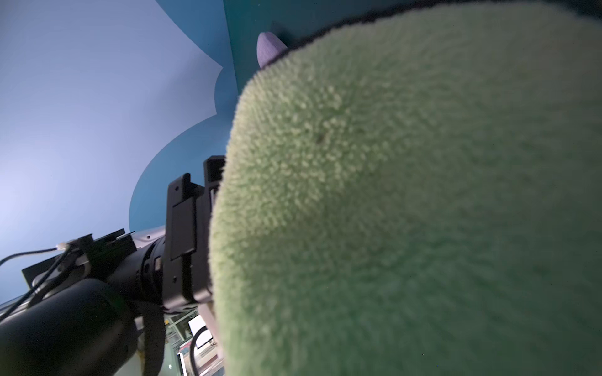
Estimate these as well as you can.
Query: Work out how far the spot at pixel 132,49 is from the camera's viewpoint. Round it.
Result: Estimated at 52 centimeters.
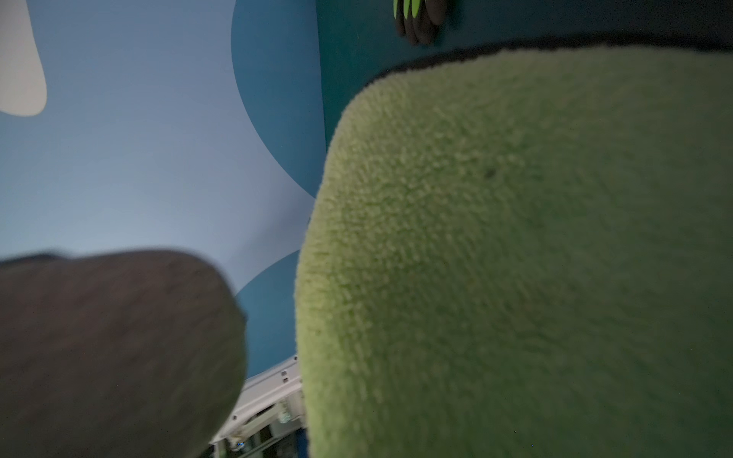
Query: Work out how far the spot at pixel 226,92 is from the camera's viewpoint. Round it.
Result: Estimated at 63 centimeters.
